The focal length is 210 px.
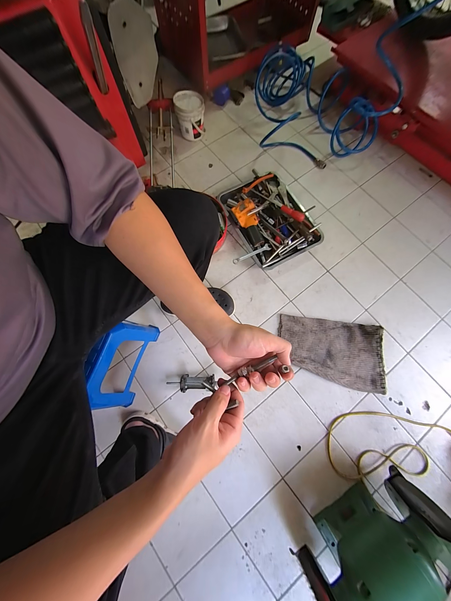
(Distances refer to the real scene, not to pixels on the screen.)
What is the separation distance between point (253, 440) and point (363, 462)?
341mm

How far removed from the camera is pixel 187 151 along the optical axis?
93.9cm

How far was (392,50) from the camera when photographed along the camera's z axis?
3.050 ft

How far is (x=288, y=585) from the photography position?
0.57 m

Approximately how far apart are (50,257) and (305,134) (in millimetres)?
1189

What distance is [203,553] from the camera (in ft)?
1.90

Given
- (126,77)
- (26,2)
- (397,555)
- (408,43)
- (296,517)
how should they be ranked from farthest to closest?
(408,43), (126,77), (296,517), (397,555), (26,2)

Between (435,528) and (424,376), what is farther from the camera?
(424,376)

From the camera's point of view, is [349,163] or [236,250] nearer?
[236,250]

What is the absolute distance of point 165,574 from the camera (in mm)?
573

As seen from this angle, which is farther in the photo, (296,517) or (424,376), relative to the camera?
(424,376)

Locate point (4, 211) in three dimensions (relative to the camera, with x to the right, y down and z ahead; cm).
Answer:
(-19.3, -7.8, 18.5)

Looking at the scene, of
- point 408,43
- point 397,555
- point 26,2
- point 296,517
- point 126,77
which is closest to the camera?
point 26,2

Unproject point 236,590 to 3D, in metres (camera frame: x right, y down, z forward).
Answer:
(0.030, 0.781, 0.563)

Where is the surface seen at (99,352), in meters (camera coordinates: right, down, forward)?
(-0.292, 0.119, 0.487)

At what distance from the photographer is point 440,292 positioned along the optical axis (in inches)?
31.71

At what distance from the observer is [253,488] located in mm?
622

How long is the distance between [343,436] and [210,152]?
3.964ft

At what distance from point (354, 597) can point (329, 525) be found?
0.455ft

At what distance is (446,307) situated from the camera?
0.79m

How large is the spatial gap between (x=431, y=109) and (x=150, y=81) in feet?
3.57

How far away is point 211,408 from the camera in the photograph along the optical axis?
245 mm

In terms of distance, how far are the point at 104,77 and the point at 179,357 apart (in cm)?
84.2
